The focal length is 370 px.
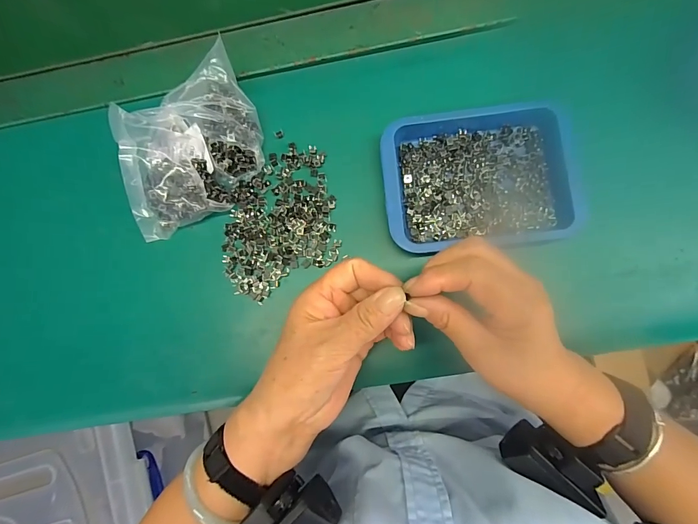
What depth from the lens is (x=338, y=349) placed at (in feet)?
0.724

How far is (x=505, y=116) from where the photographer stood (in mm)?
326

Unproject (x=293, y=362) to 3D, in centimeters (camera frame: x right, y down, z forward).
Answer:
(-3.3, 6.0, 22.2)

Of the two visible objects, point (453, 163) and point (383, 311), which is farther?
point (453, 163)

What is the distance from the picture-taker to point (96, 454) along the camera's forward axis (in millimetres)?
695

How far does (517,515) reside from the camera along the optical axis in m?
0.235

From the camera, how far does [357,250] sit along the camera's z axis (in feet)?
1.103

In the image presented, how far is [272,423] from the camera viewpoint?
0.744 feet

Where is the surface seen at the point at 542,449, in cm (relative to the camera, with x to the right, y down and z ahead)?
(13.3, 12.8, 25.5)

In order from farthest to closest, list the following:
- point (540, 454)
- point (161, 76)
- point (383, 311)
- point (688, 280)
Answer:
point (161, 76), point (688, 280), point (540, 454), point (383, 311)

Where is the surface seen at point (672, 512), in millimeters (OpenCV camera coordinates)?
(211, 164, 244)

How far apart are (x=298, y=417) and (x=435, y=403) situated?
0.242m

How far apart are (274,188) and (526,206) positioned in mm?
223

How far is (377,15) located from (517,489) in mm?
408

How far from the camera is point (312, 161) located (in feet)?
1.130

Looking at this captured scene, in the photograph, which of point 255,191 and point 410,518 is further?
point 255,191

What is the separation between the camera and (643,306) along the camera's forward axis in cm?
30.2

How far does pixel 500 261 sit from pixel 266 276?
201 mm

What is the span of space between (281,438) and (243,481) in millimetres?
39

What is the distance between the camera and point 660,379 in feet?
3.074

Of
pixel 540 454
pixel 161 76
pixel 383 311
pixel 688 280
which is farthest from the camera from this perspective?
pixel 161 76

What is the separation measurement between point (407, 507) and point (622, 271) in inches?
9.96

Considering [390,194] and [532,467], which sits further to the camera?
[390,194]
